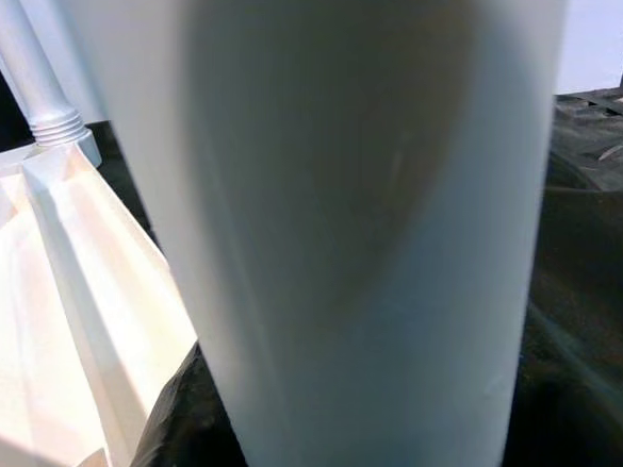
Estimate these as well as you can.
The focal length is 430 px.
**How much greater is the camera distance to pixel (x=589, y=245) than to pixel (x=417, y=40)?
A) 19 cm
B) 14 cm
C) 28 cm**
A

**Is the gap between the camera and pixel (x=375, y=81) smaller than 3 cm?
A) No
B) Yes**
A

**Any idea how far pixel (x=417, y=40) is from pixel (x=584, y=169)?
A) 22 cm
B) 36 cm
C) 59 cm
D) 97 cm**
B

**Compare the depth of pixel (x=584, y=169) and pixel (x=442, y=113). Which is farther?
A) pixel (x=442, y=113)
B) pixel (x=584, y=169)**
B

